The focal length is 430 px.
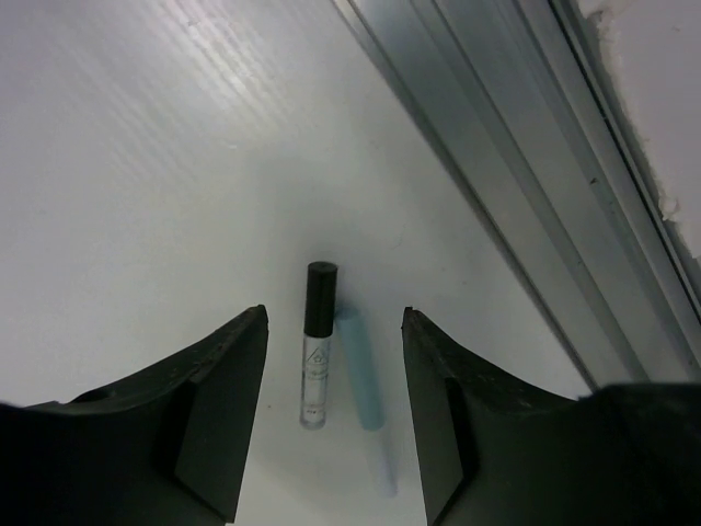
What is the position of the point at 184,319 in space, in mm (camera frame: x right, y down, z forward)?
(-83, 27, 210)

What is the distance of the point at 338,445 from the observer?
0.25 meters

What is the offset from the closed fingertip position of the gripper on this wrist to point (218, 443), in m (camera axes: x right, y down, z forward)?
(-0.025, 0.023, -0.051)

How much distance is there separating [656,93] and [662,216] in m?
0.06

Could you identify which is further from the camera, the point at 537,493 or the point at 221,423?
the point at 221,423

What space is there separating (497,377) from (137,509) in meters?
0.07

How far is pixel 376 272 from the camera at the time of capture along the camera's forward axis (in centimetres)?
20.7

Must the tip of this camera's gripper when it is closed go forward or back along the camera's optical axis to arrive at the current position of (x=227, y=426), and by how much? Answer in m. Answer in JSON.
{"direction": "back", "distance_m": 0.044}

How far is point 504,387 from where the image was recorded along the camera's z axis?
7.9cm

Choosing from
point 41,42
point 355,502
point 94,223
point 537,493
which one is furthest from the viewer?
point 355,502

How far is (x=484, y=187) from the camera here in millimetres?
198

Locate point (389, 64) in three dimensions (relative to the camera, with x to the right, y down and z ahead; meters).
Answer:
(0.014, -0.081, 0.174)

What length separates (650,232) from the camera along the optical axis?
210mm

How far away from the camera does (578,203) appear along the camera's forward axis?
0.20 m

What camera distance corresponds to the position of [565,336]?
0.23m

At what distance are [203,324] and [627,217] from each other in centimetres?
21.4

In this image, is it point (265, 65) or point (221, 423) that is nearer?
point (221, 423)

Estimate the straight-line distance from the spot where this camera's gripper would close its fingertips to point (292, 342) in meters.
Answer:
0.08

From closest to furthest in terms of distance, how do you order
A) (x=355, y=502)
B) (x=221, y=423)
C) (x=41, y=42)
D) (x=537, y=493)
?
(x=537, y=493), (x=221, y=423), (x=41, y=42), (x=355, y=502)

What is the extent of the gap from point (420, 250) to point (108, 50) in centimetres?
15.3

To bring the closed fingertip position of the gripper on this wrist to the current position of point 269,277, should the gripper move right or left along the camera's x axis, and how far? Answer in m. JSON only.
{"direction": "left", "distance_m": 0.034}

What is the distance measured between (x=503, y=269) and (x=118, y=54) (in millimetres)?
191

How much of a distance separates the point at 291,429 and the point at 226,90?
0.579 feet

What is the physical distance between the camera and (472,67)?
178 mm

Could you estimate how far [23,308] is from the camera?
7.98 inches

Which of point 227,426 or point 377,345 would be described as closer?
point 227,426

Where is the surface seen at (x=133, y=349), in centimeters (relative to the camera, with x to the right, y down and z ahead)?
(-11.1, 4.3, 21.4)
